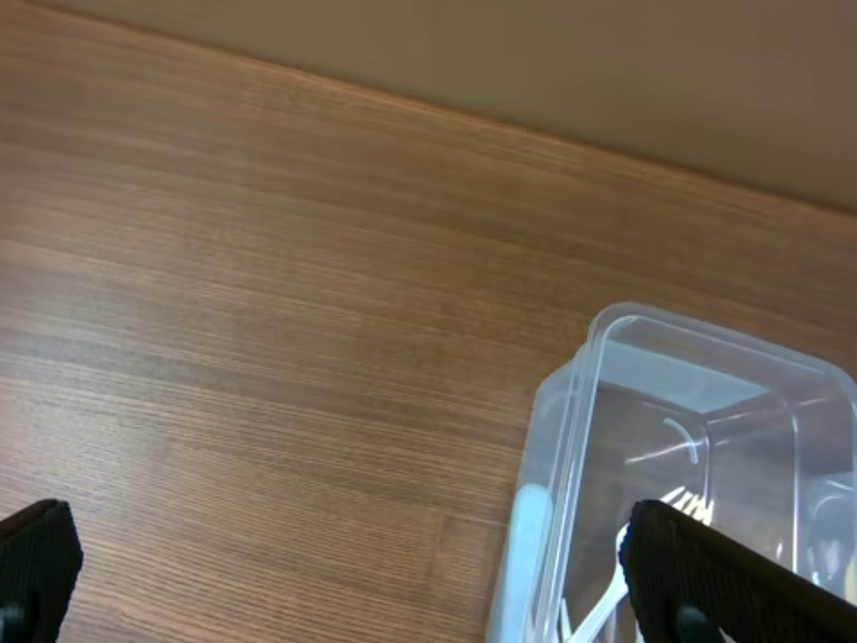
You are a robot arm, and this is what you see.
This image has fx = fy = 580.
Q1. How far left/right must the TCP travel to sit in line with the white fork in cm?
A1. Right: 13.9 centimetres.

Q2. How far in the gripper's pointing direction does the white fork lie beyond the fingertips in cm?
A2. 15.0 centimetres.

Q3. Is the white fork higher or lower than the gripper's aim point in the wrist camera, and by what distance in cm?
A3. Down: 21.6 centimetres.

